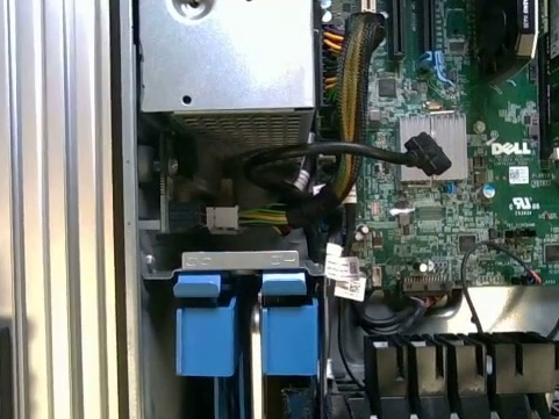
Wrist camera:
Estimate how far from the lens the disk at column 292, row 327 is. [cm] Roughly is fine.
Roughly 17 centimeters.
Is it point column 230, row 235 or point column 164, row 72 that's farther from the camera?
Point column 230, row 235, it's more distant.
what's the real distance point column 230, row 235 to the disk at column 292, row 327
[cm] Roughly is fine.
I get 8 centimeters.
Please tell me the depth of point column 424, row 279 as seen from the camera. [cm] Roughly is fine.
It's about 31 centimeters away.
